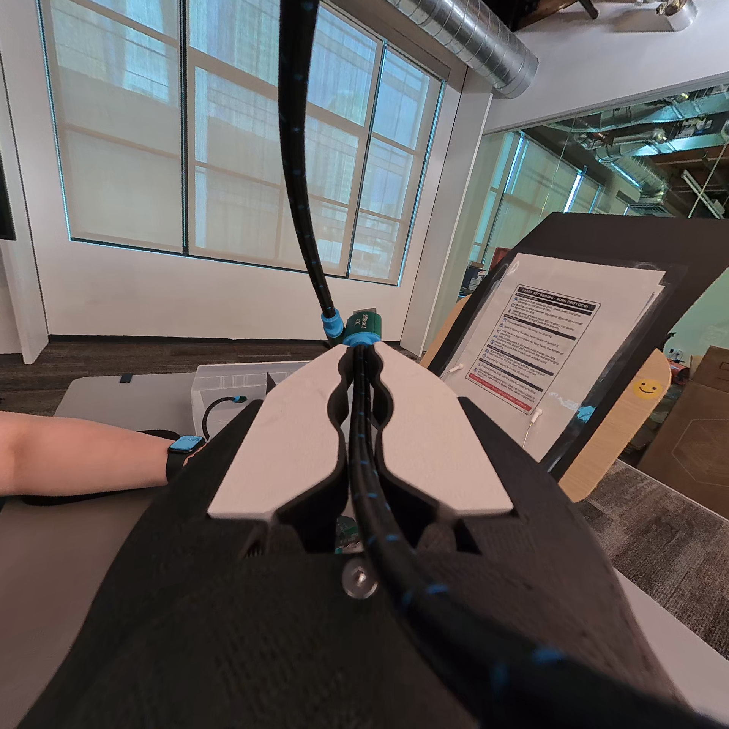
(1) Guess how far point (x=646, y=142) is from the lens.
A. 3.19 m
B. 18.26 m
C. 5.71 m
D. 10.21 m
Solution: A.
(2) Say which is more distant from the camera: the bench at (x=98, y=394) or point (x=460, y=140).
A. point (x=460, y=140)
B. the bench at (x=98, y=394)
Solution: A.
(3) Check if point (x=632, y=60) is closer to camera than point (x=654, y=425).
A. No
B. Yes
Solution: B.
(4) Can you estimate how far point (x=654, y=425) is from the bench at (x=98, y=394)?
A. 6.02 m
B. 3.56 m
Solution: B.
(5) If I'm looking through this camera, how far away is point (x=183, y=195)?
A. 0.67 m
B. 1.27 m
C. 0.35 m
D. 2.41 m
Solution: D.
